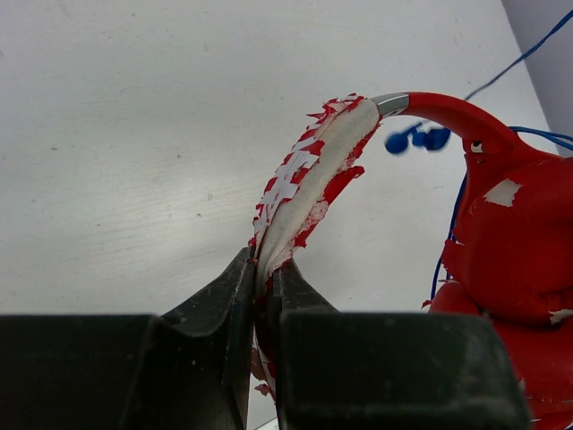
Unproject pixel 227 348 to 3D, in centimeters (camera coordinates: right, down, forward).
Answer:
(-1.0, 2.4, 6.5)

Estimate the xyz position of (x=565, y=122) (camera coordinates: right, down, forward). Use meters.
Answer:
(0.540, -0.182, 0.658)

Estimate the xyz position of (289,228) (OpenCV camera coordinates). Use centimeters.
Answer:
(0.3, 0.4, 12.0)

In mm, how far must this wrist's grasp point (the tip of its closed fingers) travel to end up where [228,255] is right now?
169

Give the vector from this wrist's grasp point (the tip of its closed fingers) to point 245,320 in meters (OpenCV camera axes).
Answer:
(-0.003, 0.009, -0.059)

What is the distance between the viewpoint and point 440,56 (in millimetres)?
519

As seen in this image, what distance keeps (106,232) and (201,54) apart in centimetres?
19.3

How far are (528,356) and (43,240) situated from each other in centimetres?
30.1

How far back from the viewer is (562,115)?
2.158 ft

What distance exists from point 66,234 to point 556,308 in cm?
30.2

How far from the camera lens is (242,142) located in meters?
0.342

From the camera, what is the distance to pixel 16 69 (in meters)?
0.266

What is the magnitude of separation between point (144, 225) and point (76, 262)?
2.20 inches

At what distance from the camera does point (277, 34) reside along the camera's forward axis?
15.27 inches

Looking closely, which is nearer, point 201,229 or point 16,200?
point 16,200

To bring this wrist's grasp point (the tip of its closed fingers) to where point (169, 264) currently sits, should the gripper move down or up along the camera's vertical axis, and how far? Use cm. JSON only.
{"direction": "down", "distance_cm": 2.1}

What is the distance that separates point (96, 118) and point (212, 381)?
289 millimetres

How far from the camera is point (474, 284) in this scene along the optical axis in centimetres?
16.5

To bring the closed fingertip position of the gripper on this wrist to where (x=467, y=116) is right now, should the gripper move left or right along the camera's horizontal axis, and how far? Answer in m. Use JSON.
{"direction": "right", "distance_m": 0.084}

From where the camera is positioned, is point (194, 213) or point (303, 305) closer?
point (303, 305)

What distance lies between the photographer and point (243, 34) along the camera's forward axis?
368 millimetres

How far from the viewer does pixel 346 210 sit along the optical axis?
383 mm

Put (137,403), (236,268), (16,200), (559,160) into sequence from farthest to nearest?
(16,200) → (559,160) → (236,268) → (137,403)

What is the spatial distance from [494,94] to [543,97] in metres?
0.197

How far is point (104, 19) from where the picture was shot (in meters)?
0.304

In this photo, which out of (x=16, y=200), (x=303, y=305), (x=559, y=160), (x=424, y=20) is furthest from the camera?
(x=424, y=20)

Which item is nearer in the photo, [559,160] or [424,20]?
[559,160]
